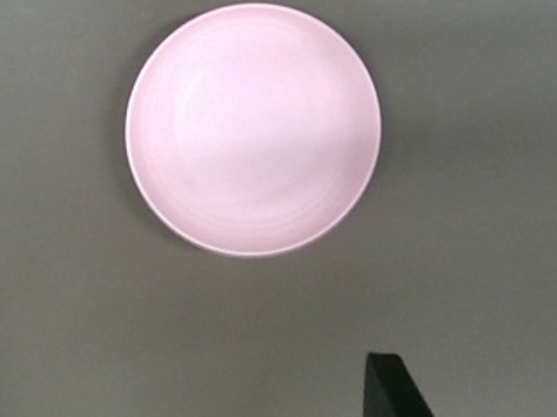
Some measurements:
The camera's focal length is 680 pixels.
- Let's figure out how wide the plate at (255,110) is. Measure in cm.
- around 20.3 cm
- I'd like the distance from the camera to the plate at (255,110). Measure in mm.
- around 542 mm
